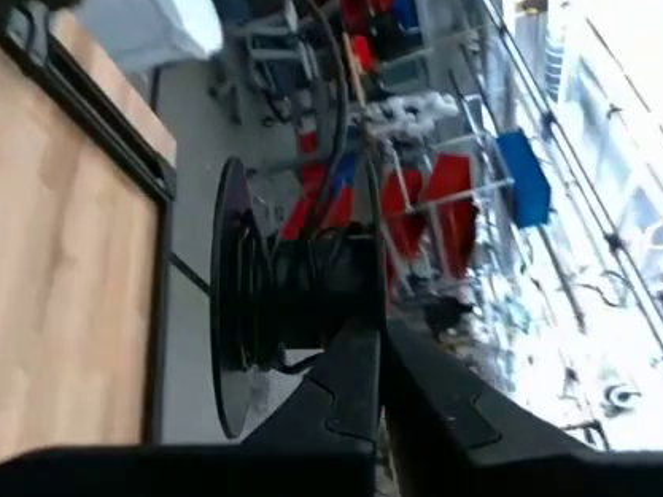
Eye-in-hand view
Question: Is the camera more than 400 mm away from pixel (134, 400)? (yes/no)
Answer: Yes.

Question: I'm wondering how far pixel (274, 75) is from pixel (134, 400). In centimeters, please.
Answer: 334.7 cm.

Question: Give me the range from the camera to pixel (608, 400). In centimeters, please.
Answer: 425.4 cm.

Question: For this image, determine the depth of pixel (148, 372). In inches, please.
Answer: 26.8 in.

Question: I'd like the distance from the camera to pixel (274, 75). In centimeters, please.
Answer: 366.3 cm.

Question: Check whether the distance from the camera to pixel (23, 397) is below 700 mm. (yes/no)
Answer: Yes.

